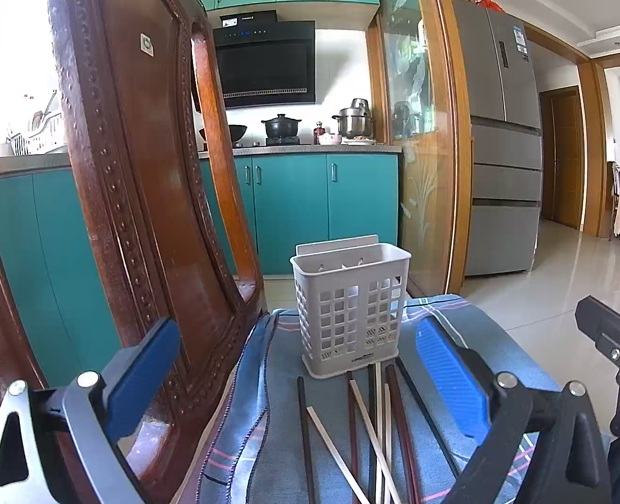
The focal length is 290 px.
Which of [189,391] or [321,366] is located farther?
[321,366]

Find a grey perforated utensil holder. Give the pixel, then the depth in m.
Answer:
(351, 305), 0.348 m

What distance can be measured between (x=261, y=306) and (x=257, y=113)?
1.784 meters

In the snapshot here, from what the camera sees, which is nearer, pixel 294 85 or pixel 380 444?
pixel 380 444

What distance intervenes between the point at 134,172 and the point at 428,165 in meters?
1.319

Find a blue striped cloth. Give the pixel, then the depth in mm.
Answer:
(262,452), 239 mm

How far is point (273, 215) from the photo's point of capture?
5.400 ft

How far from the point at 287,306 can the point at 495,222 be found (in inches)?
52.94

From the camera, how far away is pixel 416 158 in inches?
55.23

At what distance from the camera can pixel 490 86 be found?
51.09 inches

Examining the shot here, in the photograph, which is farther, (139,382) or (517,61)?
(517,61)

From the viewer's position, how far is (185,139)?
28.4cm

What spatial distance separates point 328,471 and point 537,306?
1638mm

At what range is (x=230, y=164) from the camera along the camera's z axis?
15.89 inches

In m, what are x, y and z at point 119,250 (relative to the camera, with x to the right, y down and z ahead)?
(-0.131, 0.000, 0.172)

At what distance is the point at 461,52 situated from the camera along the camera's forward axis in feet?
3.310

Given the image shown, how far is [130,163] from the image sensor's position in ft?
0.629

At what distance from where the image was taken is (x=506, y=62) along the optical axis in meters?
1.236

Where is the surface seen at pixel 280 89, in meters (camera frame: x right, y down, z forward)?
(-0.193, -1.119, 1.786)
